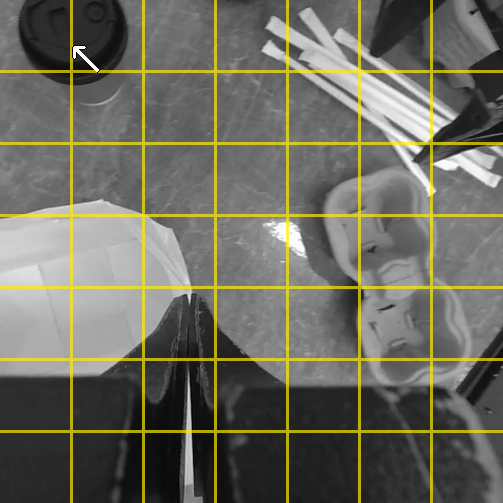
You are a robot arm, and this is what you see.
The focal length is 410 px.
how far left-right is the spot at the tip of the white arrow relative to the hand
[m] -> Left: 0.092 m
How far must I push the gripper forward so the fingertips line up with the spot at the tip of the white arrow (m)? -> 0.250 m
